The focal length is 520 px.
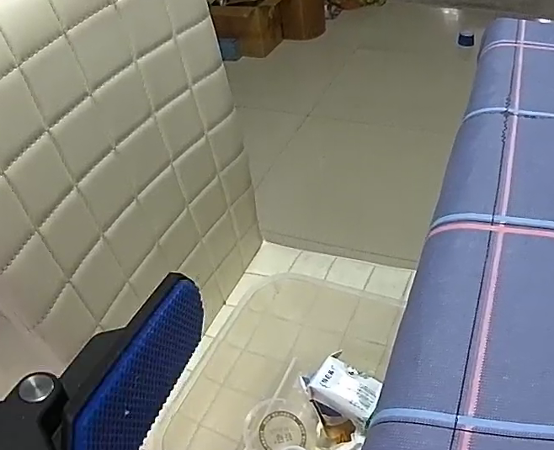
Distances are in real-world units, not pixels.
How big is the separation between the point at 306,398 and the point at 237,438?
0.328 feet

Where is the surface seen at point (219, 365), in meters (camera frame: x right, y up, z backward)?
(-0.084, -0.189, -0.685)

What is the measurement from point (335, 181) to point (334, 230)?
21.6 cm

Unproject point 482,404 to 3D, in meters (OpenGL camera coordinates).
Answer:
(0.113, -0.109, -0.276)

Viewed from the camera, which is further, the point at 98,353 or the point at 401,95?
the point at 401,95

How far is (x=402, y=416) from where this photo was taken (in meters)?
0.285

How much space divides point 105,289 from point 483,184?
1.265 ft

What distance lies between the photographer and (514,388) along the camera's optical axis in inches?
10.90

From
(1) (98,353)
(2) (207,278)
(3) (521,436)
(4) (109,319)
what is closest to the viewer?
(1) (98,353)

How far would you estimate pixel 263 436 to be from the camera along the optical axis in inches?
21.78

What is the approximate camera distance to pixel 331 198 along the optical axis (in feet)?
5.159

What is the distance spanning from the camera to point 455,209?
0.399 m

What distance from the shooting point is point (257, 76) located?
7.176 feet

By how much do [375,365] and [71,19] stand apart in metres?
0.496

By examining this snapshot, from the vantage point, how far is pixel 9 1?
15.32 inches

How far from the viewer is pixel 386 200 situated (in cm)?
153.2

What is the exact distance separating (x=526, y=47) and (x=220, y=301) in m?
0.545

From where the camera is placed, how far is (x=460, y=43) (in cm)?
218.1

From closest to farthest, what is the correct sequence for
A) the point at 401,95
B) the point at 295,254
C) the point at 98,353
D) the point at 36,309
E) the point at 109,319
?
the point at 98,353
the point at 36,309
the point at 109,319
the point at 295,254
the point at 401,95

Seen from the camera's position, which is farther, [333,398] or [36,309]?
[333,398]

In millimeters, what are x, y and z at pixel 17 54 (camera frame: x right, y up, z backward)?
(-234, 132, -395)

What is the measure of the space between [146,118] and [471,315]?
0.385 m

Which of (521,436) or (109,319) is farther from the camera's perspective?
(109,319)
